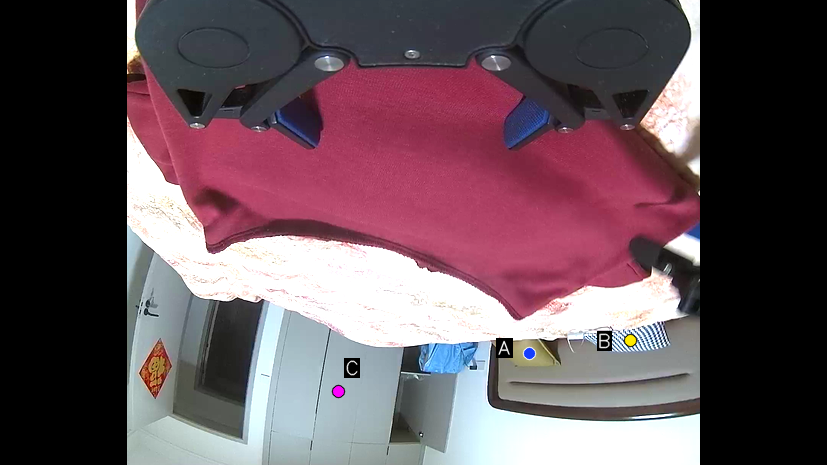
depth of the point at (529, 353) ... 1.59 m
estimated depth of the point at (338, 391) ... 2.47 m
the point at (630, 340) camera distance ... 0.90 m
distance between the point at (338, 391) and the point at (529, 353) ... 1.90 m
